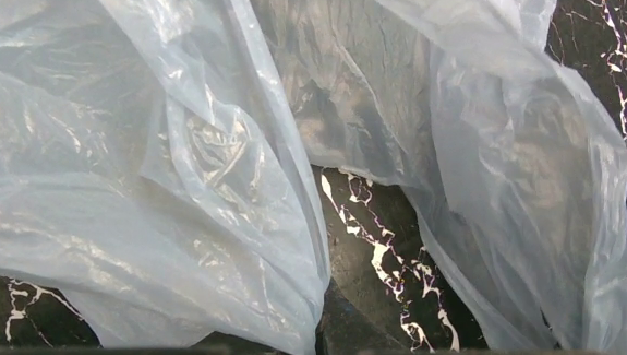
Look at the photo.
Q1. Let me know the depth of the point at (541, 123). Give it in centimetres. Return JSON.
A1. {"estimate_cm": 21.8}

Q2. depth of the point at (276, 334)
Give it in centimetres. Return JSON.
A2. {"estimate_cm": 8.5}

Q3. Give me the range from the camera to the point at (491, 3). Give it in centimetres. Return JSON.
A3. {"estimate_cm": 21.0}

